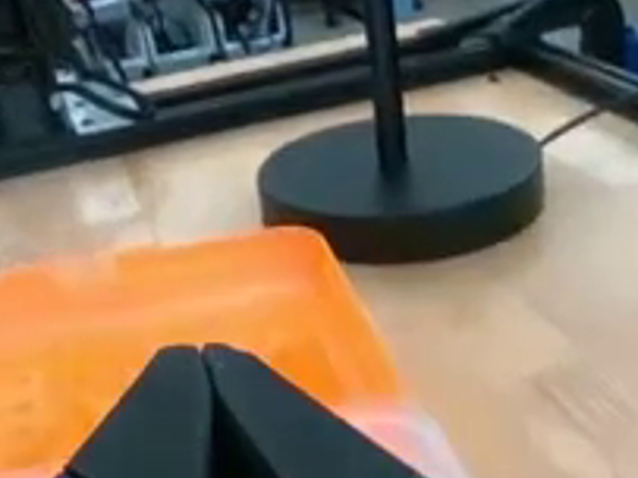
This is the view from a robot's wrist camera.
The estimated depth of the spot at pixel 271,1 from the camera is 2375mm.
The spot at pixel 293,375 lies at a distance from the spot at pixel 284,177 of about 184mm.
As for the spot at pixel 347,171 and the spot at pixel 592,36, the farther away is the spot at pixel 592,36.
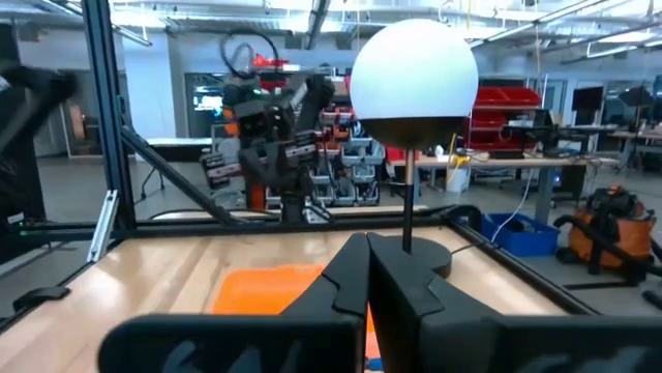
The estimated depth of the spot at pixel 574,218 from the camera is 2454mm.
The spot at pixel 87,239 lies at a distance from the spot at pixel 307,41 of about 4533mm.
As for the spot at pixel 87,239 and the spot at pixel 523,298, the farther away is the spot at pixel 87,239.
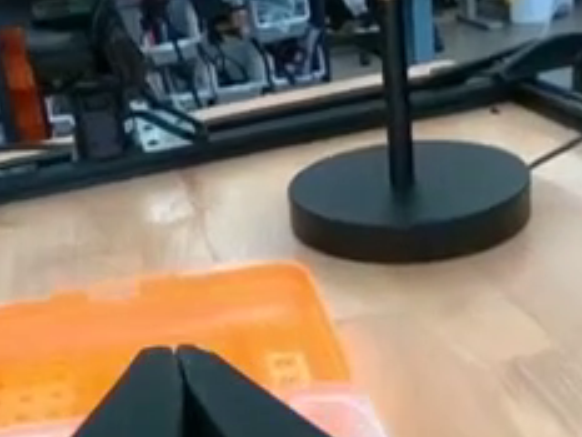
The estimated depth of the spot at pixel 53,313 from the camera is 447mm.
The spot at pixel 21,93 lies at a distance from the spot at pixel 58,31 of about 1982mm.
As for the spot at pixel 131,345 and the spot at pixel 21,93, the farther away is the spot at pixel 21,93.
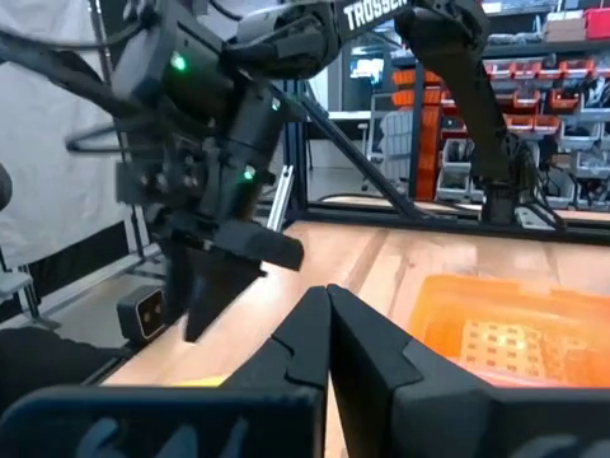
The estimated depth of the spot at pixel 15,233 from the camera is 1900mm.
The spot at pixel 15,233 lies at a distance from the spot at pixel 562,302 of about 2218mm.
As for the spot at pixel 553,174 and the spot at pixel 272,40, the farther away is the spot at pixel 553,174.
